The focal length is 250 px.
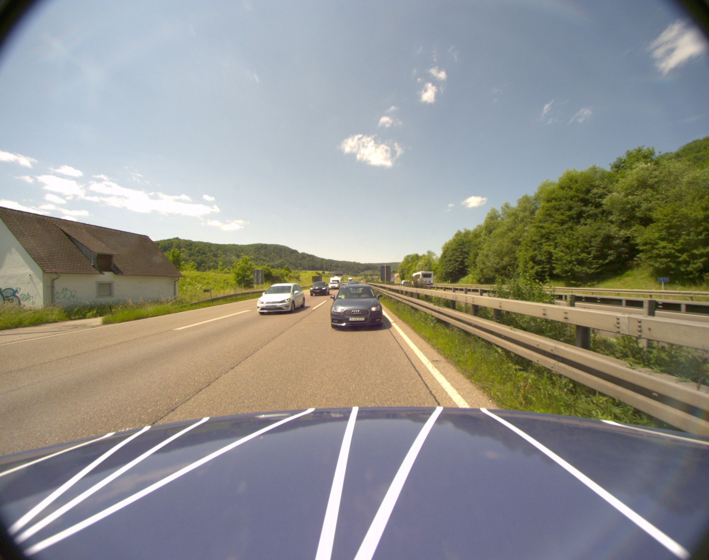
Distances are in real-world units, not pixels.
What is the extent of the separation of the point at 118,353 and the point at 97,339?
11.4 ft

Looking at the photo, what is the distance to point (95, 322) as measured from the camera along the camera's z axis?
1451 cm

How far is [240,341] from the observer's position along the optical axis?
289 inches

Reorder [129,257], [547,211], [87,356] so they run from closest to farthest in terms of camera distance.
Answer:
[87,356]
[129,257]
[547,211]

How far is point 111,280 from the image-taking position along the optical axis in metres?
19.1

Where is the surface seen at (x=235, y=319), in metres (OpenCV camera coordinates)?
(-5.87, 1.78, 12.11)

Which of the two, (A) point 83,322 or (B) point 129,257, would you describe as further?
(B) point 129,257

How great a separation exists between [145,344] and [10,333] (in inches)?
427

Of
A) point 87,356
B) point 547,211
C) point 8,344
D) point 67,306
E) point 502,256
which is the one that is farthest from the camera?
point 502,256

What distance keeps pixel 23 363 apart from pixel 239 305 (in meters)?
14.1

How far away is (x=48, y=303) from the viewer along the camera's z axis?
15.5 metres

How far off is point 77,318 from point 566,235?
144 ft

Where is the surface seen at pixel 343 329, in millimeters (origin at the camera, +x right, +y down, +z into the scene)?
(-369, 1405, 7461)

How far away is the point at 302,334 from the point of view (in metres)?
8.07

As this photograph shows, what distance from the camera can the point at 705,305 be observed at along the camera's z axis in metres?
13.7

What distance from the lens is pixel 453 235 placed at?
75.5 m

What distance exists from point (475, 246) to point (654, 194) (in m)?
32.9

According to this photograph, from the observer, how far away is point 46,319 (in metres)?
14.0

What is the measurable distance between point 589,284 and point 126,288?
42815mm

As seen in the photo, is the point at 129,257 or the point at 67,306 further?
the point at 129,257

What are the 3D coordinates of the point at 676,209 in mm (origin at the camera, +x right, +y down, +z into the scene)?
(23579, -5383, 18301)

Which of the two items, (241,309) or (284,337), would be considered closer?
(284,337)

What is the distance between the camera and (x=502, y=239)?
131ft
